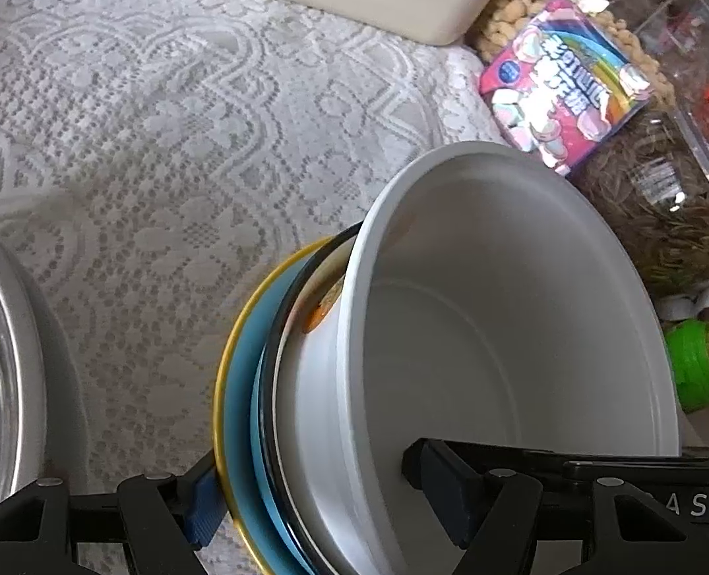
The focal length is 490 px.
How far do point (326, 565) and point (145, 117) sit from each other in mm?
247

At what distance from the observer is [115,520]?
0.08 m

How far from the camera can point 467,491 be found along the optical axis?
0.348 feet

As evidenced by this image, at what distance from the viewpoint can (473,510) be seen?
10.1 cm

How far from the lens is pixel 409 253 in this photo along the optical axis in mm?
160

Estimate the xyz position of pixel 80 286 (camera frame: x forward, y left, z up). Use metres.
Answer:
(0.195, 0.121, 0.003)

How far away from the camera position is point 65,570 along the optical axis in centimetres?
5.4

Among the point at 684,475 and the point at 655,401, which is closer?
the point at 684,475

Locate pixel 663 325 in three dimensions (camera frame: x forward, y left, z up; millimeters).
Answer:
(382, -280, -27)

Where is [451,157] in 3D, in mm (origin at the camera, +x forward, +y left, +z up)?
(132, -27, 36)

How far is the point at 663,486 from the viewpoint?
103mm

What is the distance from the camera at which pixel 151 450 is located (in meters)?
0.18

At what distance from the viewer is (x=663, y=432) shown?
14.5 centimetres

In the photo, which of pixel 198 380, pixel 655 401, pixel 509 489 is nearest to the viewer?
pixel 509 489

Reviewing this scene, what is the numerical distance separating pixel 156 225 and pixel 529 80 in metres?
0.33

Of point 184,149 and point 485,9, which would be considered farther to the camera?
point 485,9

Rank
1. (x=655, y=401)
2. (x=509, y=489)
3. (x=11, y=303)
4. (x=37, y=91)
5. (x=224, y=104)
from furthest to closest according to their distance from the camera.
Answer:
(x=224, y=104)
(x=37, y=91)
(x=655, y=401)
(x=11, y=303)
(x=509, y=489)

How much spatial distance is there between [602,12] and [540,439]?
41.4 cm

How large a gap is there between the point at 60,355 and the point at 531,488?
148 millimetres

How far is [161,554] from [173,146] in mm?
232

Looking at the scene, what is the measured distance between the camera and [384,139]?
327 mm

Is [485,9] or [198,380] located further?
[485,9]

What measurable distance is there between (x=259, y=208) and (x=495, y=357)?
0.468ft
